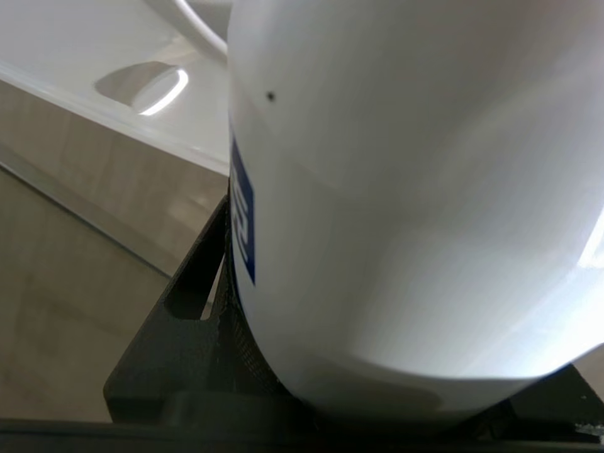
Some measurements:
Operator: The spot at pixel (55, 234) is how far from the camera?
Robot: 69.7 cm
Operator: From this vantage point, how far off is the spot at pixel (100, 256)?
Robot: 68.9 cm
Operator: Say whether the spot at pixel (100, 339) sits closer to the lens than the spot at pixel (222, 121) does.
Robot: No
Operator: please estimate depth for the spot at pixel (124, 111)
Robot: 25.7 cm
